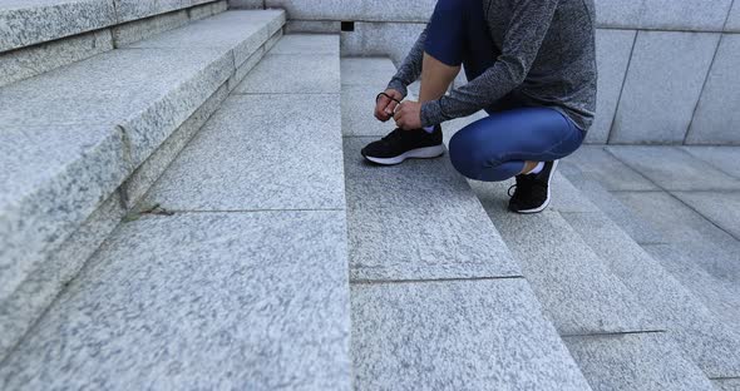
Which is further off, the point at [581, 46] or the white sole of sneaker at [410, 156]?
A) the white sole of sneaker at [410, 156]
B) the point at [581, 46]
A
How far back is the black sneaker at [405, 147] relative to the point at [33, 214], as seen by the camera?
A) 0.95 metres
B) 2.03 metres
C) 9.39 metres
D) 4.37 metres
A
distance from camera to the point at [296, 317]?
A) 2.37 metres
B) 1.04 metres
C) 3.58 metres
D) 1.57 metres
B
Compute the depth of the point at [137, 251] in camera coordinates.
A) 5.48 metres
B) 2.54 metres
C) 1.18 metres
C
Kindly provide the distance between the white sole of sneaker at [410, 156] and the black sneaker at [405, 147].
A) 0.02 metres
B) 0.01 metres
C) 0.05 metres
C
